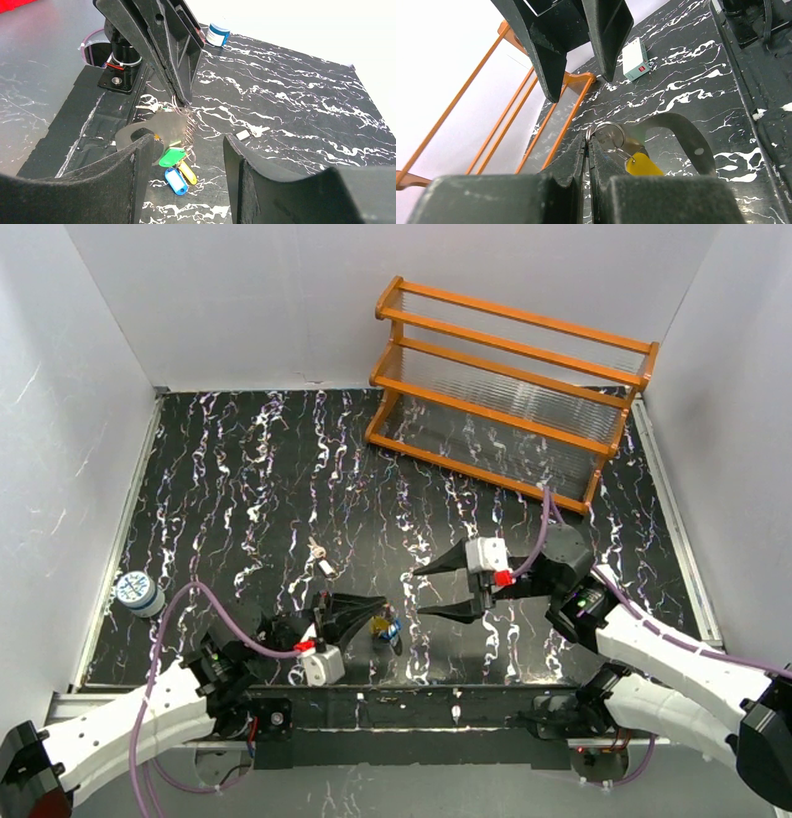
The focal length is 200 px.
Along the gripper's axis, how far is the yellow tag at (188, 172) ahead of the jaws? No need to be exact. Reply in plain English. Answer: The yellow tag at (188, 172) lies ahead of the gripper tips, along the gripper axis, by 6 centimetres.
